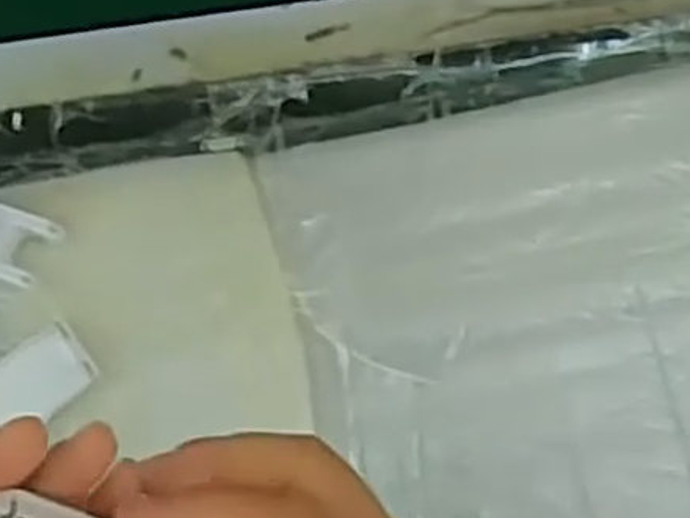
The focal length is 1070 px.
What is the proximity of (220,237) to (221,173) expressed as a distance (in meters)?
0.036

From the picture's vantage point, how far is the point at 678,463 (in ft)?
1.825

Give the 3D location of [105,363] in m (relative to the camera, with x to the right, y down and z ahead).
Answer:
(-0.121, 0.052, 0.548)

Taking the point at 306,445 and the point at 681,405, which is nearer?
the point at 306,445

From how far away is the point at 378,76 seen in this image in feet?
1.972

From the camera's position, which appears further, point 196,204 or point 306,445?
point 196,204

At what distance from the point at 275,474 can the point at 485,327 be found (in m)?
0.284

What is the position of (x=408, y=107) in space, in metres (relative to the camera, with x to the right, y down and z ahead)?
(0.036, -0.085, 0.596)

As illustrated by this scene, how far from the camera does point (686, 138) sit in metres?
0.586

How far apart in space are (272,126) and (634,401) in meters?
0.245

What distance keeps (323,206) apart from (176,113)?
3.97 inches

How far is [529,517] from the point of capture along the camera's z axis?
0.551 meters

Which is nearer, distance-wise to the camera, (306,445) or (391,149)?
(306,445)

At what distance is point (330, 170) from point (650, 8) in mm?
209

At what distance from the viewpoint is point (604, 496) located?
1.819 feet

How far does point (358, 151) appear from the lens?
581 mm

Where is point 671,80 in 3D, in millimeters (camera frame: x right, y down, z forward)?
(184, -100, 594)

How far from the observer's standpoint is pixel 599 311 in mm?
571

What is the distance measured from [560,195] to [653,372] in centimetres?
10.6

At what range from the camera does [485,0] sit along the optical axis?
61.3 centimetres

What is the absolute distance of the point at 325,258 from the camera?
22.50 inches
